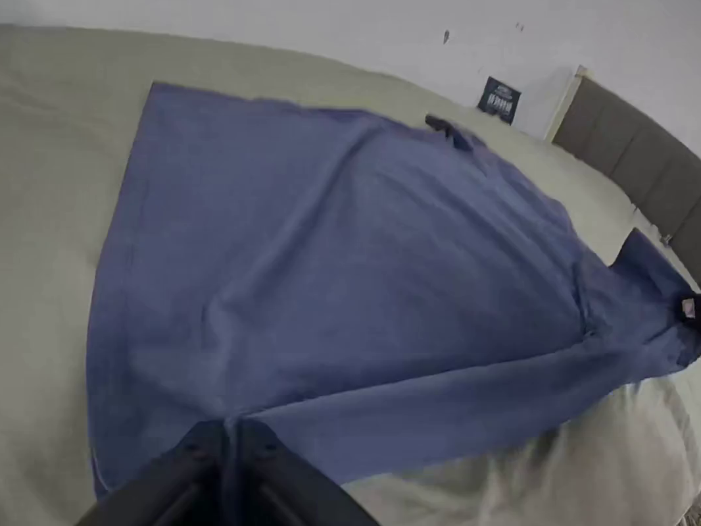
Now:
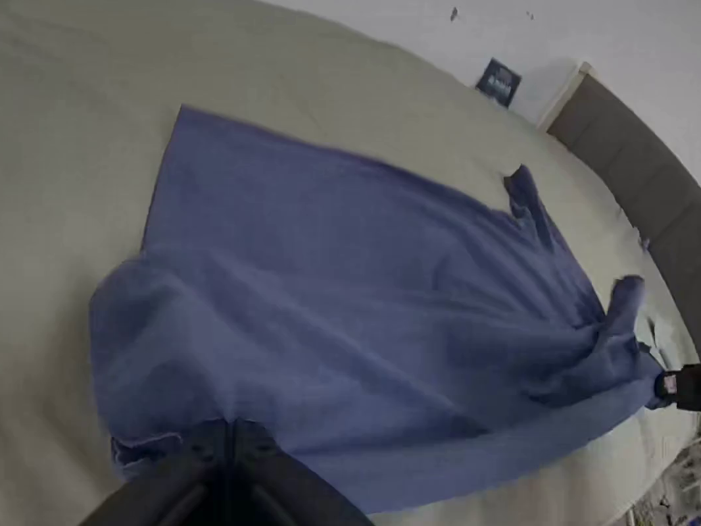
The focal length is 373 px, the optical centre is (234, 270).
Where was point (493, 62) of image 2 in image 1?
[490, 80]
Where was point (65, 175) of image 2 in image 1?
[55, 221]
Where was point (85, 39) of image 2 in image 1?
[79, 90]
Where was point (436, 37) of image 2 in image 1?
[431, 62]
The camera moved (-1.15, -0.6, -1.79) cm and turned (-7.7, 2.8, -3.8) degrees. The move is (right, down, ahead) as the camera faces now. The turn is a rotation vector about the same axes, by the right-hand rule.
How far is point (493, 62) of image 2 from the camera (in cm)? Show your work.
In image 1: (490, 80)
Lens distortion: too large to triangulate
Estimated depth ≈ 93.8 cm
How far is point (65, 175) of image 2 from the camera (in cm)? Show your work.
In image 1: (55, 221)
Lens distortion: too large to triangulate
Estimated depth ≈ 24.0 cm
